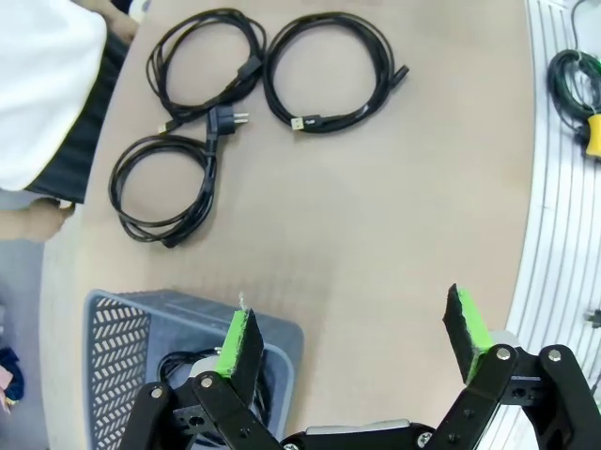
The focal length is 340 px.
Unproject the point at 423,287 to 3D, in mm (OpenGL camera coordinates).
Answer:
(138, -65, -369)

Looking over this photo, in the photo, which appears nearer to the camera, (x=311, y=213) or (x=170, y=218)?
(x=311, y=213)

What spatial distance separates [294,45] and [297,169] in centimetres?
17.2

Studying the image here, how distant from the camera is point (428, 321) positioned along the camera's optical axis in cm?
36.6

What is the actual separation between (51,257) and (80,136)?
4.868 ft

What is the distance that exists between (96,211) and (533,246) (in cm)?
69.5

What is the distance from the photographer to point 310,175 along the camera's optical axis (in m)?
0.394

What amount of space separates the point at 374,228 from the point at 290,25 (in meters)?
0.285

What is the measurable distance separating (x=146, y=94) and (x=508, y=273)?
542 millimetres

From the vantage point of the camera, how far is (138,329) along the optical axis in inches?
15.18

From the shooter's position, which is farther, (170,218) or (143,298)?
(170,218)

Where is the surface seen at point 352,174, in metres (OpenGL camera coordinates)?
(0.058, 0.064, -0.386)

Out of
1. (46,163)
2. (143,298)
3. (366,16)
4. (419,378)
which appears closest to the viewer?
(143,298)

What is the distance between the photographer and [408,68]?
36.7cm

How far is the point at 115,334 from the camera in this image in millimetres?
344

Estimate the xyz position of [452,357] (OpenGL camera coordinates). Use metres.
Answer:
(0.178, -0.151, -0.359)

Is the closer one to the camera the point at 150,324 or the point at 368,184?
the point at 368,184

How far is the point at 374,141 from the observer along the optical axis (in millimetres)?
384

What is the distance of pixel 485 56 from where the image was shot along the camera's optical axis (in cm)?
36.6

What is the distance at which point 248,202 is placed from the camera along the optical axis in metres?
0.403

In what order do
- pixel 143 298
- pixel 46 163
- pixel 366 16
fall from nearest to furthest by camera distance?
pixel 143 298
pixel 366 16
pixel 46 163

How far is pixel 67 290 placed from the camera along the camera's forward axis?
1.477m

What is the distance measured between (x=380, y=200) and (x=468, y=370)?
294 mm
